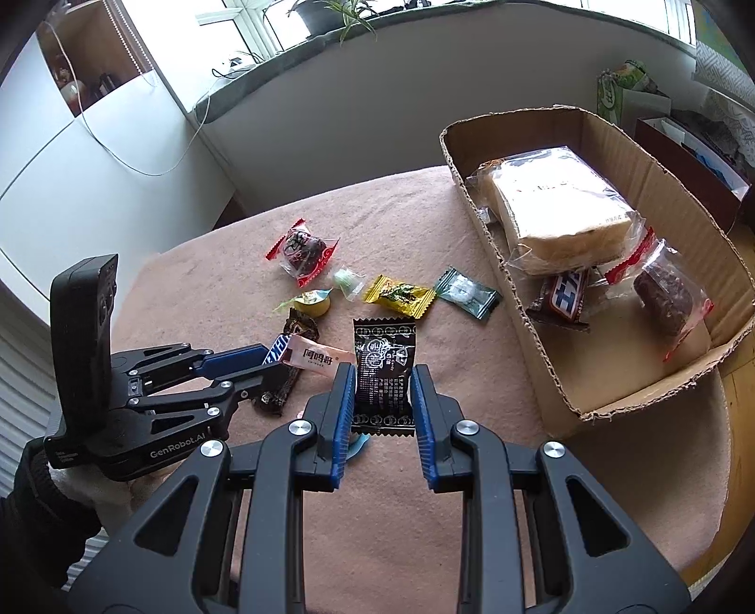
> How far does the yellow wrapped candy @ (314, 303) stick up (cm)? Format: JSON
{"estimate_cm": 2.6}
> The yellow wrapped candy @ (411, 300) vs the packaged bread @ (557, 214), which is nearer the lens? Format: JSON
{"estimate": "packaged bread"}
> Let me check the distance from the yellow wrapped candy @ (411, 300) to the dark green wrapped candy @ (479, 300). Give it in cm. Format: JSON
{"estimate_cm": 4.8}
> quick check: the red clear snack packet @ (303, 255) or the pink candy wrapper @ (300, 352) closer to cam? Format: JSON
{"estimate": "pink candy wrapper"}
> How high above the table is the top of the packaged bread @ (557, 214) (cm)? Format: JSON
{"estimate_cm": 5.9}
